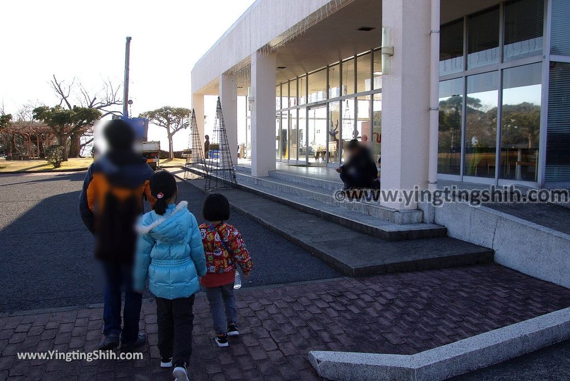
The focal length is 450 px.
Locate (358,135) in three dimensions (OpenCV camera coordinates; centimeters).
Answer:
(248, -186, 1541)

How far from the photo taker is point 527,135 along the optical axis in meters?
8.99

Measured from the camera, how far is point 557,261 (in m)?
5.41

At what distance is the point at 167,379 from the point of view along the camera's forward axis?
3.37 metres

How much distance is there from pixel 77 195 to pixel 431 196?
35.6 feet

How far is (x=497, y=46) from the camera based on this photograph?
32.0ft

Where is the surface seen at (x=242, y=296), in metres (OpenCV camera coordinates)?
(-0.48, 1.20, 5.16)

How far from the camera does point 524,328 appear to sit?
3914 mm

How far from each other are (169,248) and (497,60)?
901cm

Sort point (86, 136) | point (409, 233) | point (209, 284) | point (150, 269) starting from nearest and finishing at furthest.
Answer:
point (86, 136) → point (150, 269) → point (209, 284) → point (409, 233)

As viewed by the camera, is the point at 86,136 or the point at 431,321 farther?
the point at 431,321

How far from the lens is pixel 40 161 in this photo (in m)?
28.4

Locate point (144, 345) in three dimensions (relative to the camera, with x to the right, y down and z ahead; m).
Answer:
(-1.21, 1.34, 3.91)

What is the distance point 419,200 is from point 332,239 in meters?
1.66

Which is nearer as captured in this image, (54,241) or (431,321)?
(431,321)

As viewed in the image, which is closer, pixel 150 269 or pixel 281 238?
pixel 150 269

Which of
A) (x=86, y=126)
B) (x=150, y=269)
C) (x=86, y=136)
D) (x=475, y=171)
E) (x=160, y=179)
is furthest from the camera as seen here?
(x=475, y=171)

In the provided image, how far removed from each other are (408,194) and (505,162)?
3.29 meters

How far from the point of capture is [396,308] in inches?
187

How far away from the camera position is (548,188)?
8562mm

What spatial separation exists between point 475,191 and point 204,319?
5372 mm

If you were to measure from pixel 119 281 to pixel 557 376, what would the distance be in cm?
382

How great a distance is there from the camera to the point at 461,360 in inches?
138
